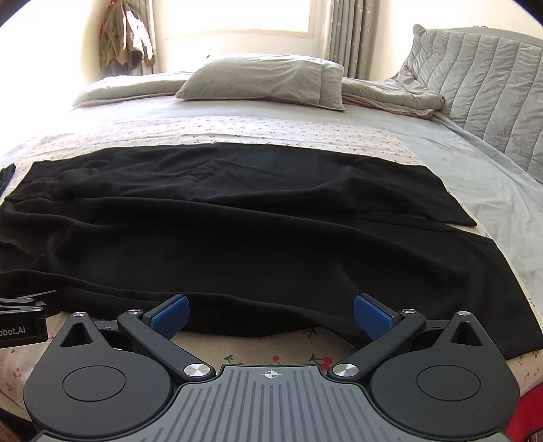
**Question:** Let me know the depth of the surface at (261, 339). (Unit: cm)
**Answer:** 19.5cm

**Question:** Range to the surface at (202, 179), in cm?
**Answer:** 38.2cm

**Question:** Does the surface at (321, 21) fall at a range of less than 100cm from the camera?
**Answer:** no

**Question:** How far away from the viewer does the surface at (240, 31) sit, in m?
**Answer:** 1.897m

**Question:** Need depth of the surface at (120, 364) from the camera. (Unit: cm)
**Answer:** 5.0cm

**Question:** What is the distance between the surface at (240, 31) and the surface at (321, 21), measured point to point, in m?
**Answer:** 0.825m

